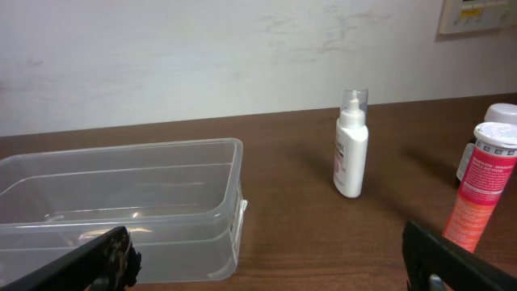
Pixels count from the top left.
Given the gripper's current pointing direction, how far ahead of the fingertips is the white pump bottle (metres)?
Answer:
0.215m
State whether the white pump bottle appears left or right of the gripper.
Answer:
Right
